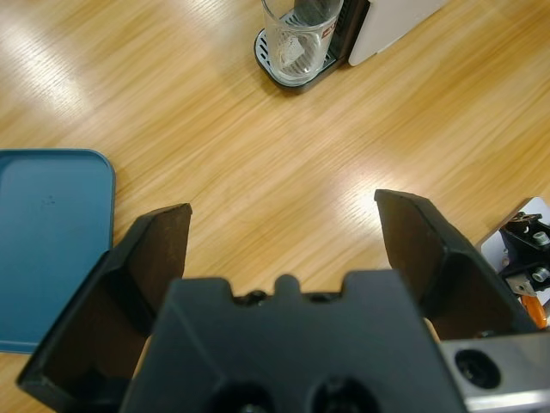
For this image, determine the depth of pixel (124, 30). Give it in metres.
0.320 m.

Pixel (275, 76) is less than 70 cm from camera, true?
yes

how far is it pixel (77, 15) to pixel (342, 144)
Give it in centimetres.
Somewhere around 38.3 cm.

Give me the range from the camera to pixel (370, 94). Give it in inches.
About 12.9 in from the camera.

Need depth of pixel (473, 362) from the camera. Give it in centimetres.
Roughly 5.0 cm.

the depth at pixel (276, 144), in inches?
Around 12.5 in.

